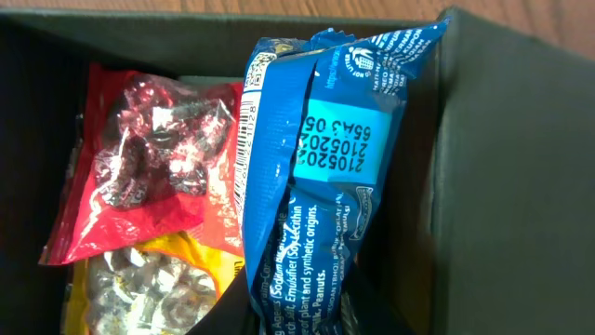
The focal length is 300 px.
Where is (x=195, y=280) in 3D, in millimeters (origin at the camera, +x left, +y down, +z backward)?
(53, 61, -161)

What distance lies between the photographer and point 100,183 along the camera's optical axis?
151mm

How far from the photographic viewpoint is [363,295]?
0.214 feet

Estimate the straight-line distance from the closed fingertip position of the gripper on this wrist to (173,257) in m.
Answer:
0.098

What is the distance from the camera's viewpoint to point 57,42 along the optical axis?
0.145 m

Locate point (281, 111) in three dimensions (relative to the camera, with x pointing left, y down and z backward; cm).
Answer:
(0.3, -1.1, -6.1)

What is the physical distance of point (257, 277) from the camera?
0.066m

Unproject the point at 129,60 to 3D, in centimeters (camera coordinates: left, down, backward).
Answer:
(9.1, -5.8, -16.6)

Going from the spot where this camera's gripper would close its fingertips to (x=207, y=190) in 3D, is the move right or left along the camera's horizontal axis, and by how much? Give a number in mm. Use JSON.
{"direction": "left", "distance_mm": 44}

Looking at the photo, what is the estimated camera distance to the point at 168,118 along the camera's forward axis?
154mm

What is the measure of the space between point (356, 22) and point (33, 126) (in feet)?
0.510

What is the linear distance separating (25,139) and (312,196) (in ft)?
0.498

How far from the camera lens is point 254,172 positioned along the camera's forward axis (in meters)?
0.065

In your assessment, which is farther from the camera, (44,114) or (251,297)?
(44,114)

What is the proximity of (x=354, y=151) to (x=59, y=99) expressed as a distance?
0.549 ft

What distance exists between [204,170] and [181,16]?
2.78 inches

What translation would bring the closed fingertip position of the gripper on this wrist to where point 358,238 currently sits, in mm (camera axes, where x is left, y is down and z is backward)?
(-15, -19, 27)

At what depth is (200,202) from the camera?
6.29 inches

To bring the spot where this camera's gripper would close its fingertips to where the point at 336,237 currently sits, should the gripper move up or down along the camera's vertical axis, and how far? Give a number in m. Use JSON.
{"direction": "up", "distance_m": 0.019}

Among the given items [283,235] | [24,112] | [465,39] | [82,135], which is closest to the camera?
[283,235]

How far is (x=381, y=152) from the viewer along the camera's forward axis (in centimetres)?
6.6

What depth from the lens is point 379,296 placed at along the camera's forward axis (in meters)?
0.065

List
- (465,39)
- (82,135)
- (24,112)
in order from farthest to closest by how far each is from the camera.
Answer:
(82,135) > (24,112) > (465,39)

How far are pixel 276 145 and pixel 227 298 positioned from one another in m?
0.034

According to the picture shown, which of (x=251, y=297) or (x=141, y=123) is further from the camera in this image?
(x=141, y=123)

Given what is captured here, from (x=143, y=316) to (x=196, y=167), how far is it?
3.40 inches

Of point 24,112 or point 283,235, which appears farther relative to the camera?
point 24,112
